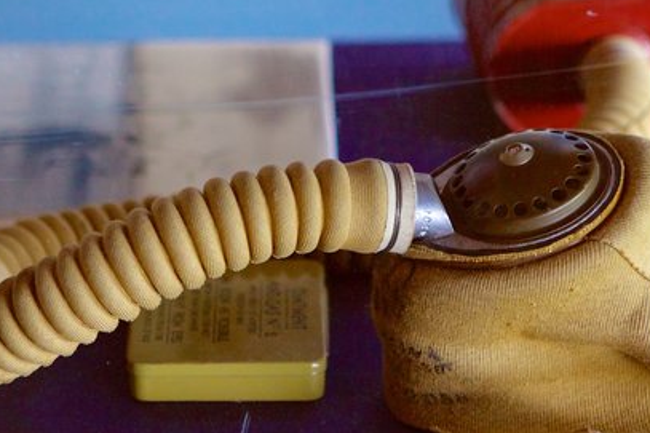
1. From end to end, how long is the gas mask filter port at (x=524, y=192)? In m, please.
approx. 0.084 m
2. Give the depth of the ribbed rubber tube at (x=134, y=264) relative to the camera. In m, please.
approx. 1.053 m
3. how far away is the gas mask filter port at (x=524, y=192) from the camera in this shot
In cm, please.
approx. 106.2 cm
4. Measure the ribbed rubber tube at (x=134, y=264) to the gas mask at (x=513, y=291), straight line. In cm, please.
approx. 14.7 cm
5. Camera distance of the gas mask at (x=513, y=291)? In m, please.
approx. 1.066 m
